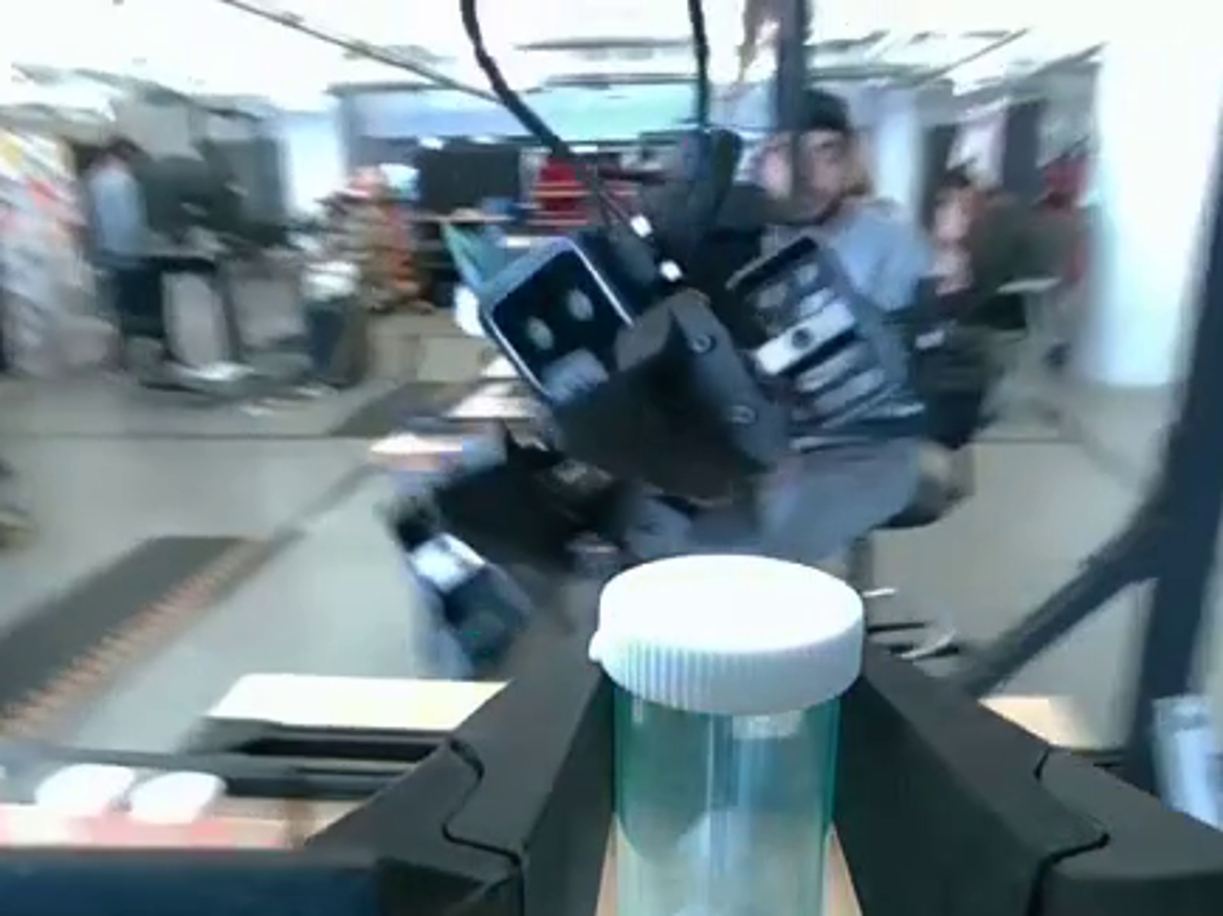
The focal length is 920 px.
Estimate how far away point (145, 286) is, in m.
5.496
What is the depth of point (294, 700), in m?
0.850
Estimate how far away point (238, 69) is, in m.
5.279
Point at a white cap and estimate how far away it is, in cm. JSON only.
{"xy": [728, 638], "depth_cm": 8.9}
